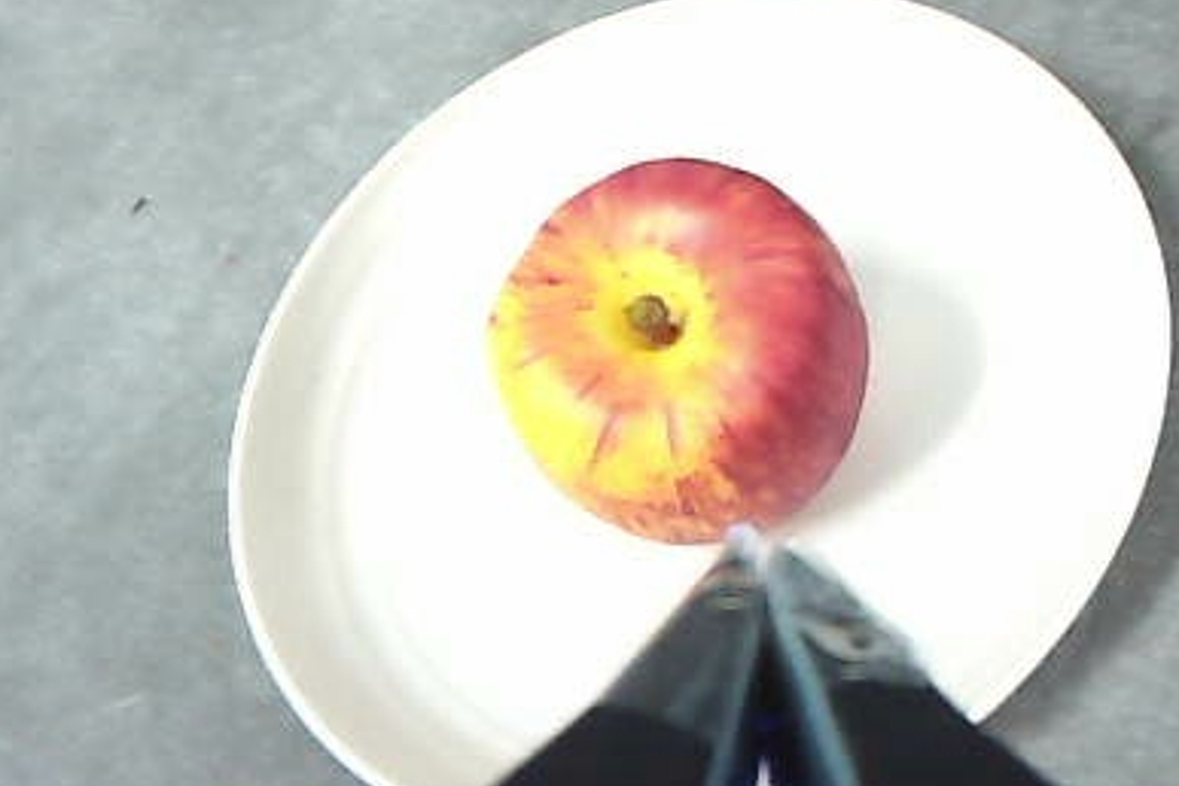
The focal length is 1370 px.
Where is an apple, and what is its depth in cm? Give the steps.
Location: (677, 348)
Edges: (528, 245), (842, 455)
Apparent span = √((842 − 528)² + (455 − 245)²) = 378 px
Real span ≈ 7.0 cm
Distance = focal length × real span / apparent span = 1370 × 7.0 / 378 = 25.4 cm
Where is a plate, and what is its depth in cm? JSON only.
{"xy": [443, 607], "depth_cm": 28.8}
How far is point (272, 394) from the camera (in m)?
0.309
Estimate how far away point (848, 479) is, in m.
0.284
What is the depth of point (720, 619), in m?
0.111
